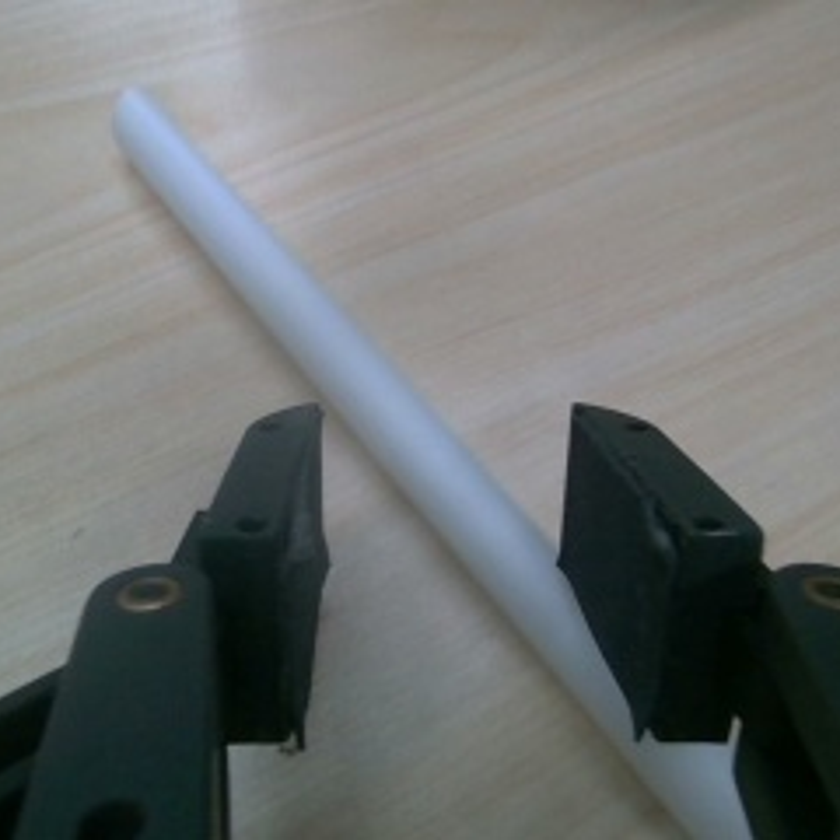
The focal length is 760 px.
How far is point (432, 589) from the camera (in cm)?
12.3
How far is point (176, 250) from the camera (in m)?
0.156
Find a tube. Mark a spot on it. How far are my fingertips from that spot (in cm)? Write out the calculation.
Where the fingertips would meet: at (436, 470), depth ≈ 11.4 cm
Tube: at (330, 330), depth ≈ 13.8 cm
Forward = object depth - fingertip depth = 13.8 - 11.4 = 2.4 cm
Right of the fingertips ≈ -1.7 cm
Down from the fingertips ≈ -2.4 cm
Total distance = √(forward² + right² + down²) = √(2.4² + (-1.7)² + (-2.4)²) = 3.8 cm
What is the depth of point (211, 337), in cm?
14.6
